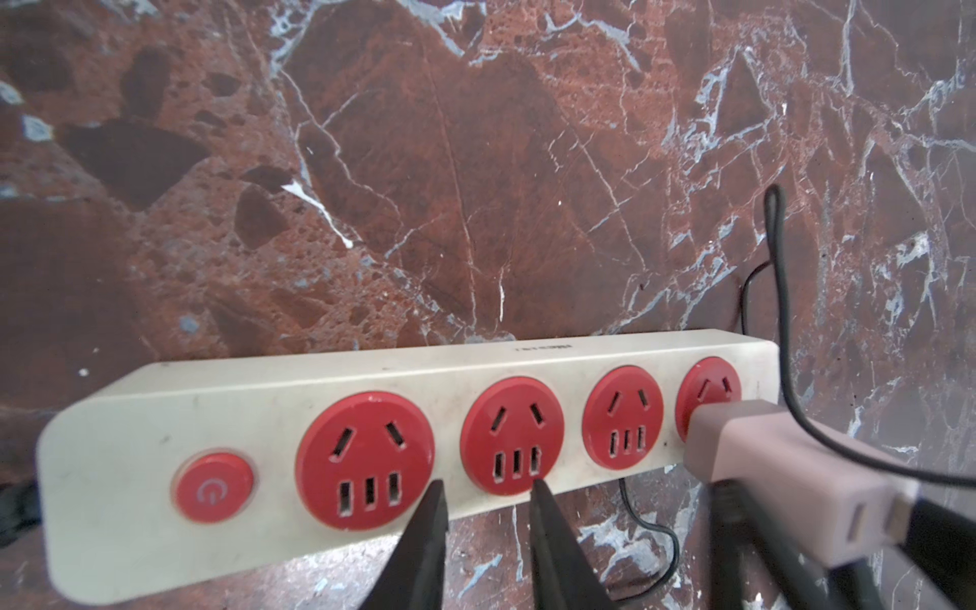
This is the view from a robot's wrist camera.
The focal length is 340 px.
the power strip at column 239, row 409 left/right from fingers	2.4 inches to the left
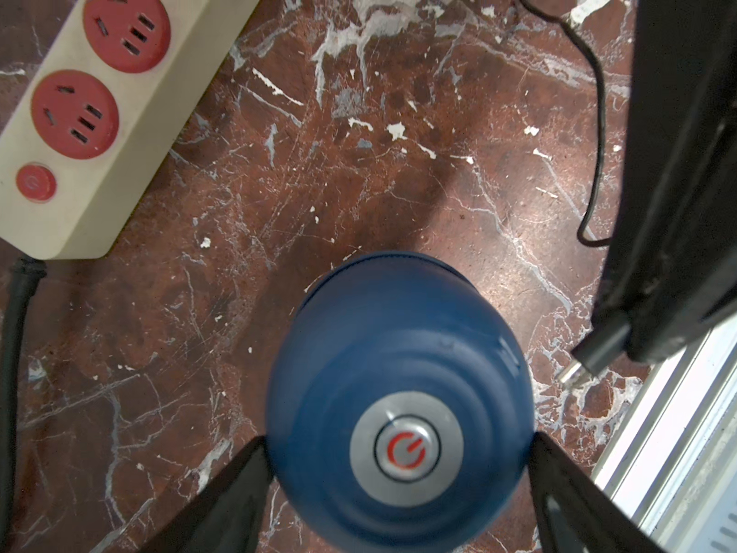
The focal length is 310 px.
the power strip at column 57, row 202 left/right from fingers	6.3 inches to the left
